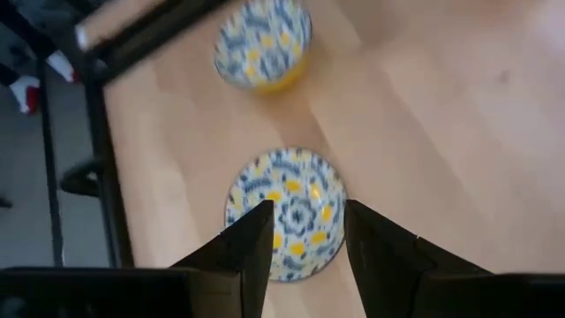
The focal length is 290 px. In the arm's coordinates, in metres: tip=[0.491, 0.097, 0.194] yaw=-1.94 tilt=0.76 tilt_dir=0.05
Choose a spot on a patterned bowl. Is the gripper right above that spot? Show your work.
Patterned bowl: pixel (289, 177)
Going straight down, the gripper lands at: (368, 243)
Error right in the image ≈ -0.072 m
Error up in the image ≈ 0.067 m
Image right, in the arm's axes = (cos(yaw), sin(yaw)) = (cos(-1.94), sin(-1.94)) = (-0.361, -0.933)
Image up, in the arm's axes = (-sin(yaw), cos(yaw)) = (0.933, -0.361)
Move = error right × image right + error up × image up = -0.072 × (-0.361, -0.933) + 0.067 × (0.933, -0.361) = (0.089, 0.043) m
New position = tip + move = (0.491, 0.097) + (0.089, 0.043) = (0.580, 0.140) m
Length of the move = √(0.089² + 0.043²) = 0.099 m
Lined up (within 0.02 m)? 0.099 ≥ 0.02, so no
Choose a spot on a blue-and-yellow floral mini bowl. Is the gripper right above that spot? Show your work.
Blue-and-yellow floral mini bowl: pixel (266, 34)
Going straight down, the gripper lands at: (368, 243)
Error right in the image ≈ -0.101 m
Error up in the image ≈ 0.260 m
Image right, in the arm's axes = (cos(yaw), sin(yaw)) = (cos(-1.94), sin(-1.94)) = (-0.361, -0.933)
Image up, in the arm's axes = (-sin(yaw), cos(yaw)) = (0.933, -0.361)
Move = error right × image right + error up × image up = -0.101 × (-0.361, -0.933) + 0.260 × (0.933, -0.361) = (0.279, 0.000) m
New position = tip + move = (0.491, 0.097) + (0.279, 0.000) = (0.770, 0.097) m
Length of the move = √(0.279² + 0.000²) = 0.279 m
Lined up (within 0.02 m)? 0.279 ≥ 0.02, so no
